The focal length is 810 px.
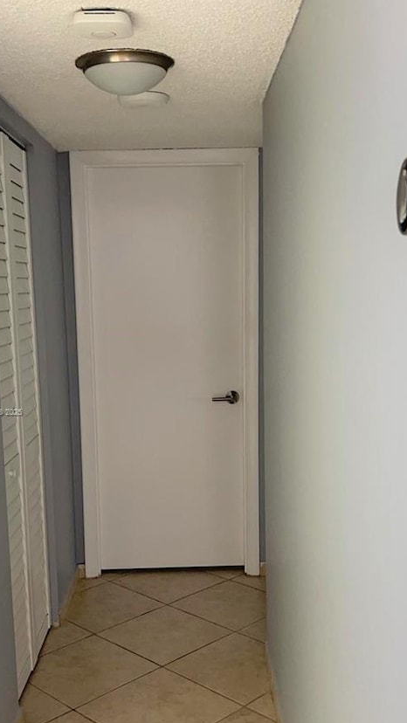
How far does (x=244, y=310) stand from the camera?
13.5 feet

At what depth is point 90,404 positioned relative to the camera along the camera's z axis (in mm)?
4170

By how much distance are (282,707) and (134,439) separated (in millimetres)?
1864

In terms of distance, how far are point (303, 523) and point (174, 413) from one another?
2215 mm

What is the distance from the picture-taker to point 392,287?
1112 millimetres

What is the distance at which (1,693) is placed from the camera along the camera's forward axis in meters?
2.50

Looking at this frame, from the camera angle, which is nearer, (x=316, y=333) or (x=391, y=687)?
(x=391, y=687)

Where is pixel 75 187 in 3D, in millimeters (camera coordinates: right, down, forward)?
(-634, -860, 4045)

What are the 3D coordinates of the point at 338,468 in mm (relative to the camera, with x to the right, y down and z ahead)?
(256, 204, 1529)

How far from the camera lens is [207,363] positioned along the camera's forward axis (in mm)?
4181

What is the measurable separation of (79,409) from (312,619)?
8.20 feet

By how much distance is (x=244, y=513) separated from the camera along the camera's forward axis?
13.9 ft

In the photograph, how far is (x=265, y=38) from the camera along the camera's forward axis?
2.24m

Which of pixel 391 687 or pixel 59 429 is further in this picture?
pixel 59 429

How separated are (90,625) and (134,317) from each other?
1.54 meters

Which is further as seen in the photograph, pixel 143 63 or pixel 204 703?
pixel 204 703

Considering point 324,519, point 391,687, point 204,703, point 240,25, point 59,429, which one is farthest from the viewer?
point 59,429

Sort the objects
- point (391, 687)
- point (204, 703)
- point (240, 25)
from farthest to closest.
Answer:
point (204, 703), point (240, 25), point (391, 687)

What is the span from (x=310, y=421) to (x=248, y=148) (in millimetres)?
2447

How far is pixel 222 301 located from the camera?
414 centimetres

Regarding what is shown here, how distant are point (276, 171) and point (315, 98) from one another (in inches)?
33.0

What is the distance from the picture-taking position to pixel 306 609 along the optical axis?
2.00m

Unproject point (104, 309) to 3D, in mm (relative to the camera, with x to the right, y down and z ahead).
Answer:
(-507, -264, 4141)
